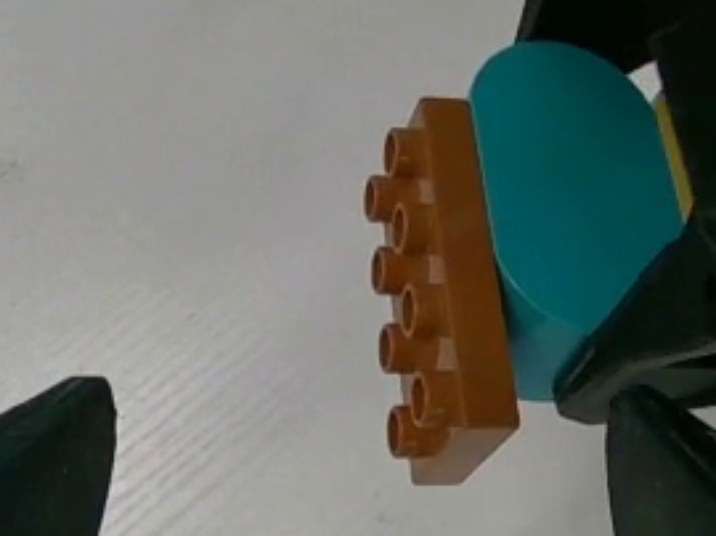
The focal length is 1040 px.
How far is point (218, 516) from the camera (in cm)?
32.3
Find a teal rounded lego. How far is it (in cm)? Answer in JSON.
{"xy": [579, 189], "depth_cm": 18.5}
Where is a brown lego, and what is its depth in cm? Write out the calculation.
Pixel: (444, 343)
Edge pixels: (419, 102), (459, 482)
Span in the image = √((459 - 419)² + (482 - 102)²) = 382 px
Physical span ≈ 6.8 cm
Depth = focal length × physical span / span in the image = 1040 × 6.8 / 382 = 18.5 cm
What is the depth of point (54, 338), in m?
0.34
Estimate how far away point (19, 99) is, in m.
0.36
